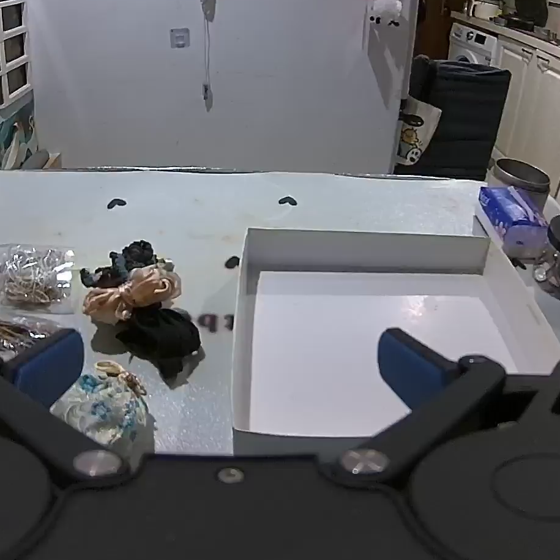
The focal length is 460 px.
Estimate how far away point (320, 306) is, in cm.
48.8
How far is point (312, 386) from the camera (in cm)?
39.5
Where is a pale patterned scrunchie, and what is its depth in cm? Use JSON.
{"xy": [151, 285], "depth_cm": 41.9}
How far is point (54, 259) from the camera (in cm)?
50.3
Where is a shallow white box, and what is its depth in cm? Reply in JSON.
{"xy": [317, 296], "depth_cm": 50.1}
